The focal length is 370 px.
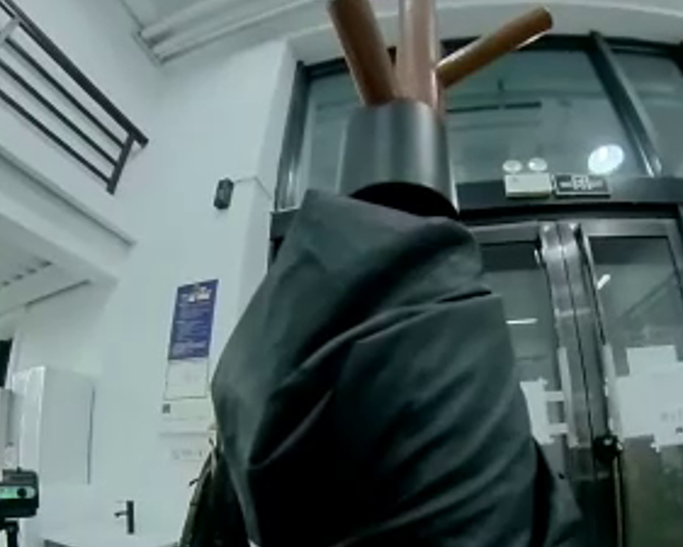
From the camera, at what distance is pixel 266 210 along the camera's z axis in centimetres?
238.3

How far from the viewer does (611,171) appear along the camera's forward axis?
81.32 inches

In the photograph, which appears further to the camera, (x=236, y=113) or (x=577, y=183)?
(x=236, y=113)

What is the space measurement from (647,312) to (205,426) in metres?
2.362

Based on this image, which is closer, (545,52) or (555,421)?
(555,421)

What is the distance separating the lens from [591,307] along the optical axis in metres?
1.616

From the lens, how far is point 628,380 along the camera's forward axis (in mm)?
1408

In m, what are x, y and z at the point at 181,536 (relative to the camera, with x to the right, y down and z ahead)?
(-0.784, 1.118, 1.355)

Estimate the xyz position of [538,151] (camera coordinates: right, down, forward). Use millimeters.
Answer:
(1271, -877, 2290)

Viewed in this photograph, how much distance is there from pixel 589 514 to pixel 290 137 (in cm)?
307.3

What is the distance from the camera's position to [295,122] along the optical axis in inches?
115.74

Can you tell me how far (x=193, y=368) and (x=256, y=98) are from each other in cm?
194.2

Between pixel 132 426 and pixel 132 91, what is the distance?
8.851 feet

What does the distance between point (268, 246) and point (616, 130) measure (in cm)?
252.3

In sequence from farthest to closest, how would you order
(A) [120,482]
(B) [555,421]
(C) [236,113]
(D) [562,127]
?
(C) [236,113] → (D) [562,127] → (A) [120,482] → (B) [555,421]

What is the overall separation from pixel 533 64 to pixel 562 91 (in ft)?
1.279

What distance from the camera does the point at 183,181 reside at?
8.376 ft

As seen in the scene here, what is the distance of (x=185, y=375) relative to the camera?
6.061 ft

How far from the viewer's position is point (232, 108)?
2760 millimetres

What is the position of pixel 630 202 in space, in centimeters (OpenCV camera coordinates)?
(161.6, -50.3, 176.8)

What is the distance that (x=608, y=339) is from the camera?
1.529 m

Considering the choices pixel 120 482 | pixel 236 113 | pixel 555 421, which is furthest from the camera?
pixel 236 113
